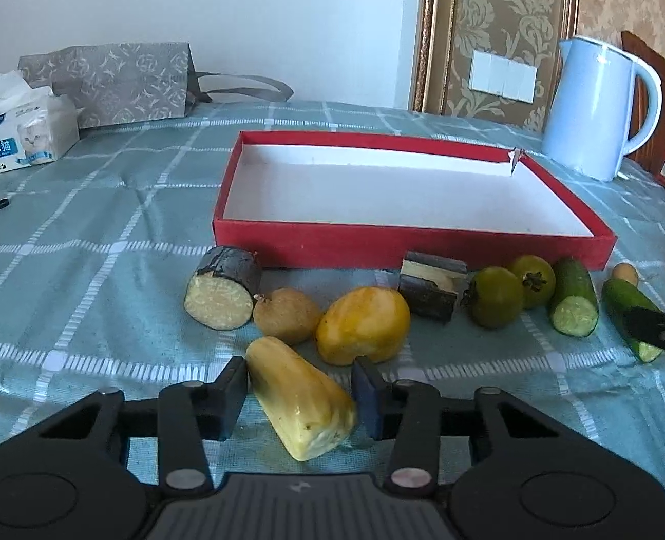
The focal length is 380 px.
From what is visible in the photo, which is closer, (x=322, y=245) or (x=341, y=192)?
(x=322, y=245)

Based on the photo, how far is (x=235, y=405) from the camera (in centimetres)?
11.1

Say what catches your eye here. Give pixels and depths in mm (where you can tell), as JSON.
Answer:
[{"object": "dark-skinned cut chunk", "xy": [224, 288], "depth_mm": 178}, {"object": "tissue pack", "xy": [21, 130], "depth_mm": 332}, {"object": "brown kiwi", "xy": [286, 315], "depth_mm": 178}, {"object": "pale blue kettle", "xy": [604, 107], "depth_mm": 472}, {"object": "empty red tray", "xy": [411, 246]}, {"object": "grey paper bag", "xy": [113, 81], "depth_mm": 447}]

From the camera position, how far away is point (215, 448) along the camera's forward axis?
13.6 centimetres

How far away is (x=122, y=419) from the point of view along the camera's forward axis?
8.0cm

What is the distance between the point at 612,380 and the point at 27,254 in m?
0.412

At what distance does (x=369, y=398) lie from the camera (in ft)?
0.360

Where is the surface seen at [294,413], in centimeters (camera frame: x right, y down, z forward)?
(-1.2, 4.8, 12.2)

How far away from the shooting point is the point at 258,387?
13.6cm

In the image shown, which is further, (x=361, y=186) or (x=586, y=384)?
(x=361, y=186)

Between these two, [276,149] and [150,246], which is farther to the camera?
[276,149]

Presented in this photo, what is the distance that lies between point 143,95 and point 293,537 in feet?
1.904

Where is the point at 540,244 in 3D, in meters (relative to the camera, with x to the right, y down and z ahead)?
(0.147, -0.018, 0.243)

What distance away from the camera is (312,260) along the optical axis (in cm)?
23.4

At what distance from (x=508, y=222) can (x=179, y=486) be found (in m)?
0.337

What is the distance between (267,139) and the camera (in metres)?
0.367

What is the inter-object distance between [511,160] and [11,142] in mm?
617

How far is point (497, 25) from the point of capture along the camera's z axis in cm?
65.3
